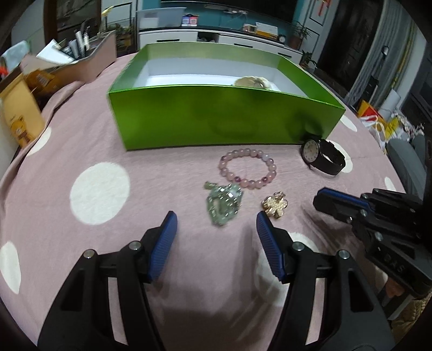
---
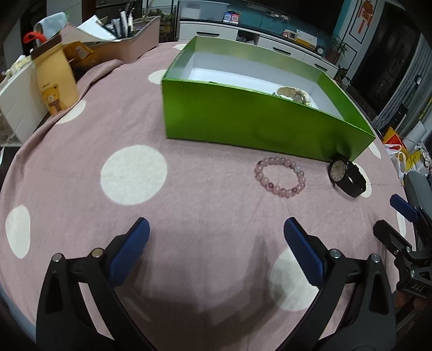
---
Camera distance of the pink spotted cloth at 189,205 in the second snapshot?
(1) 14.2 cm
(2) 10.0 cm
1
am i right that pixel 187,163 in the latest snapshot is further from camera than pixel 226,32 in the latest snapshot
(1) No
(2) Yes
1
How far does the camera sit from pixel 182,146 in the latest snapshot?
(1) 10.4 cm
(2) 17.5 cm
2
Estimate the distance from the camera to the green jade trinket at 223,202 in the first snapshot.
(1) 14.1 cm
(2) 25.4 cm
1
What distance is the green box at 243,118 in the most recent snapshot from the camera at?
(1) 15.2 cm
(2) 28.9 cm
1
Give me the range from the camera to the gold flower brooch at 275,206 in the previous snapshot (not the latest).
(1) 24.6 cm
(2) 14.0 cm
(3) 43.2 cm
2
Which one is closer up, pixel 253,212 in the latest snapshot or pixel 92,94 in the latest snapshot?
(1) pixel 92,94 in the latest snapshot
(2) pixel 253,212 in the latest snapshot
2
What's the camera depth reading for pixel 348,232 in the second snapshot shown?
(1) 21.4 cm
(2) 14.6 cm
2
